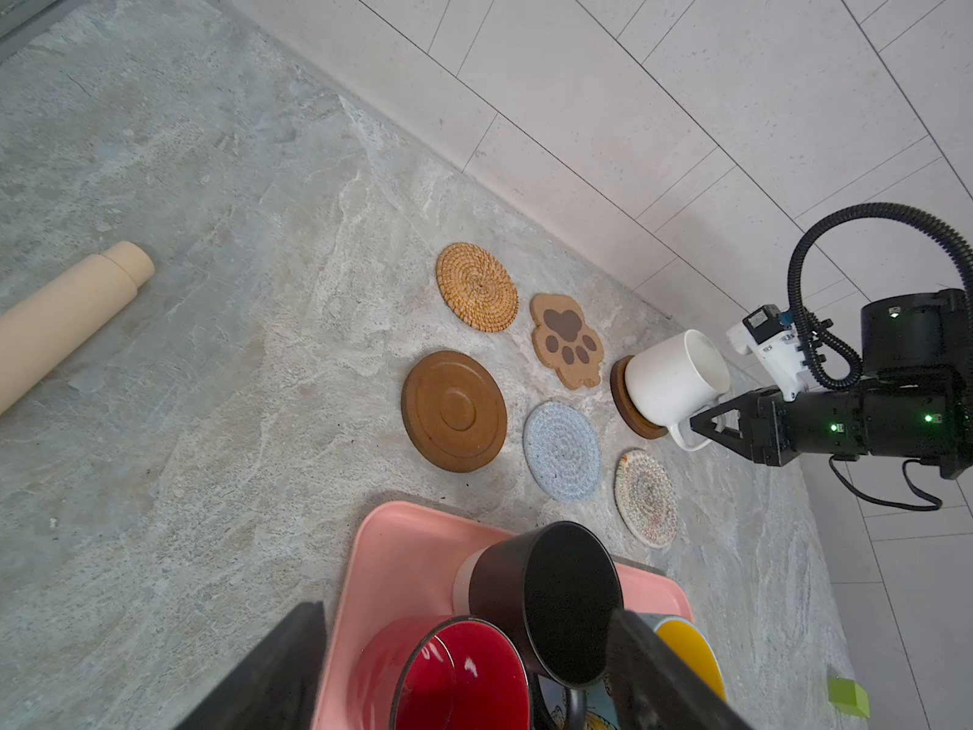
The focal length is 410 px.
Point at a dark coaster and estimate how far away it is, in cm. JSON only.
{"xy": [626, 404], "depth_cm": 52.0}
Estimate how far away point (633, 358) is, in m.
0.536
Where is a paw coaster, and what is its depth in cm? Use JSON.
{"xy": [565, 339], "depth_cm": 51.0}
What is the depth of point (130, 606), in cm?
23.1
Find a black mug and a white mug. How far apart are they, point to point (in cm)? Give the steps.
Black mug: at (548, 594), depth ~ 31.4 cm
White mug: at (671, 379), depth ~ 48.0 cm
Difference in the image plane ~ 23.7 cm
Depth difference = 48.0 - 31.4 = 16.6 cm
Straight-line distance = sqrt(difference in the image plane**2 + depth difference**2) = sqrt(23.7**2 + 16.6**2) = 28.9 cm
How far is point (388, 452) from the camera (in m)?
0.342
